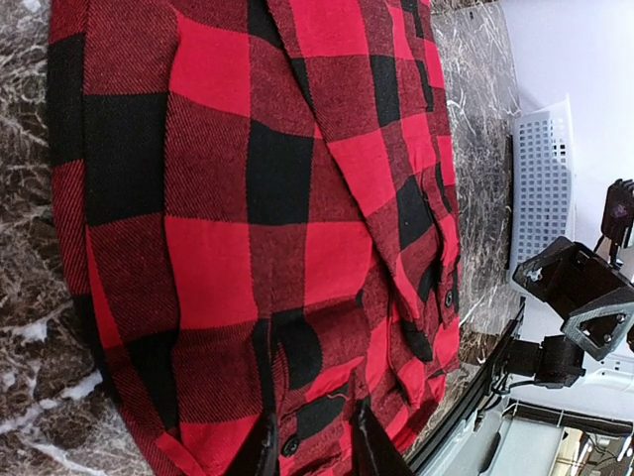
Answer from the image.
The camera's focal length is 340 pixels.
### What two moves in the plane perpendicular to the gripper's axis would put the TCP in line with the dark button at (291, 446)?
Left by 1.0 centimetres; down by 5.9 centimetres

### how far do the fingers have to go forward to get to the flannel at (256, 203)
Around 5.4 centimetres

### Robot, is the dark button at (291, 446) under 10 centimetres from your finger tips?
Yes

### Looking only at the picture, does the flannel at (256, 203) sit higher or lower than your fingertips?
Higher

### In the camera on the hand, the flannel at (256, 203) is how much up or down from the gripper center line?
Up by 4.9 centimetres

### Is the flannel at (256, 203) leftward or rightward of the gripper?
Left

